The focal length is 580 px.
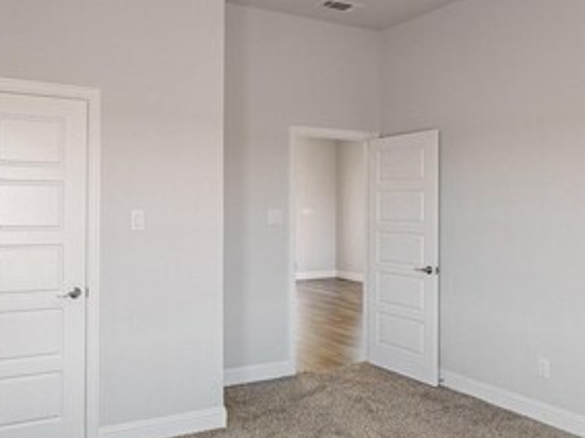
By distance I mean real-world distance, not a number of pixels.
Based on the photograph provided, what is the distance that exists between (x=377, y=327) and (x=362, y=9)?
2963 mm

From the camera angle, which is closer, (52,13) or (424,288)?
(52,13)

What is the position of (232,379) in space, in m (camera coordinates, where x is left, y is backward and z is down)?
(0.50, -5.06, 1.37)

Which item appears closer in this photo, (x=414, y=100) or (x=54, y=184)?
(x=54, y=184)

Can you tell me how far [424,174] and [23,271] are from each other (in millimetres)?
3278

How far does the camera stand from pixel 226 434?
155 inches

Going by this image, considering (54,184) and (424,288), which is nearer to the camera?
(54,184)

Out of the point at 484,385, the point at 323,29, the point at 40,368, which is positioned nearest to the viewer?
the point at 40,368

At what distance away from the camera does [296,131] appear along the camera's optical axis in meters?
5.38

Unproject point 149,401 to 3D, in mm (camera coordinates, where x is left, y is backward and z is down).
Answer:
(929, -3893, 1199)

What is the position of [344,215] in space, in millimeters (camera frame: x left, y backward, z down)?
(-1062, -11741, -70)

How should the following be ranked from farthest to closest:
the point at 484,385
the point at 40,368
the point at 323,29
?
the point at 323,29 → the point at 484,385 → the point at 40,368

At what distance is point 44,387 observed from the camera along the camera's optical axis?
11.8 feet

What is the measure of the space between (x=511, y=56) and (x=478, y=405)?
2.69 meters

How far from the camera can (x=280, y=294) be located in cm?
528

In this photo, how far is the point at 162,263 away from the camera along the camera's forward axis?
3.95m

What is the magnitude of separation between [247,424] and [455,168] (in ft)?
8.67

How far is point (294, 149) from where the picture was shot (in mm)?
5357

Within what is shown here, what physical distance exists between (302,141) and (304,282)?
2.79m

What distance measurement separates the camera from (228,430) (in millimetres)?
4016

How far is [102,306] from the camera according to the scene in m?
3.74

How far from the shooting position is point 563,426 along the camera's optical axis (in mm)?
4013

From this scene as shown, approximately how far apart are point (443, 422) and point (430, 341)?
995 millimetres
